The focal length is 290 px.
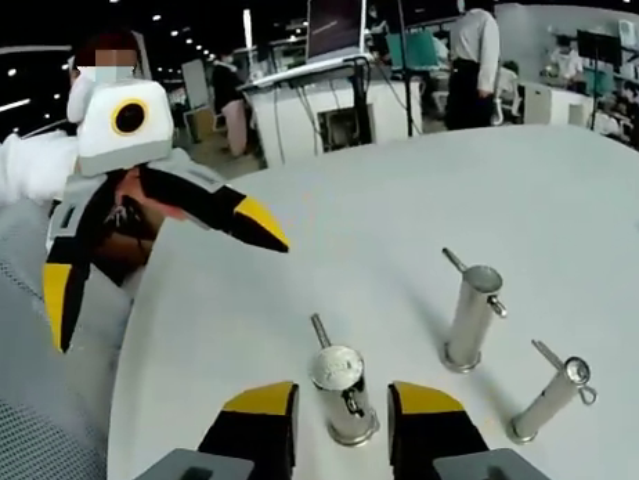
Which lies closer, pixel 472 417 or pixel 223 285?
pixel 472 417

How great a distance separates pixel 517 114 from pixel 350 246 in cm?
348.5

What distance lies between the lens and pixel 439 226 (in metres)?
0.274

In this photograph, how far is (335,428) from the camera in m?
0.120

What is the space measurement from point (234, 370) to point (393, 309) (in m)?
0.116

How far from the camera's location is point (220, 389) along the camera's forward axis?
16.2 cm

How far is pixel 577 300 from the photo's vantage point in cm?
15.8

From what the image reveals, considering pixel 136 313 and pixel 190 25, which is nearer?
pixel 136 313

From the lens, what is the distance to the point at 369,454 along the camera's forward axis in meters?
0.116

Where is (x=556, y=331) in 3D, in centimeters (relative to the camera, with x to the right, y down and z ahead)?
(16.1, 6.0, 14.5)

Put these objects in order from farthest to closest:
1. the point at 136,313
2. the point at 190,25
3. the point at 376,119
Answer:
the point at 190,25, the point at 376,119, the point at 136,313

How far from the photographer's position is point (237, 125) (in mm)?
3246

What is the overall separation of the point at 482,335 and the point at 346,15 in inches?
28.03

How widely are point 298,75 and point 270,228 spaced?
455 millimetres

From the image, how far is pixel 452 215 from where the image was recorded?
287 millimetres

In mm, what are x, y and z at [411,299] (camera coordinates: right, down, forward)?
(66, 42, 201)

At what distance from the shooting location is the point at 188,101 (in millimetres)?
4109

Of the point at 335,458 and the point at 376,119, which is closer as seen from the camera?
the point at 335,458

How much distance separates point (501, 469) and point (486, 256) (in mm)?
213

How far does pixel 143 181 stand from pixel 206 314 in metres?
0.122

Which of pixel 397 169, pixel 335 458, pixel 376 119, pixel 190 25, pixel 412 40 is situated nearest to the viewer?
pixel 335 458

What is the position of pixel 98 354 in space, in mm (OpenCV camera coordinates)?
(-200, 99, 194)

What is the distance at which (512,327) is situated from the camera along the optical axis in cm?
15.9
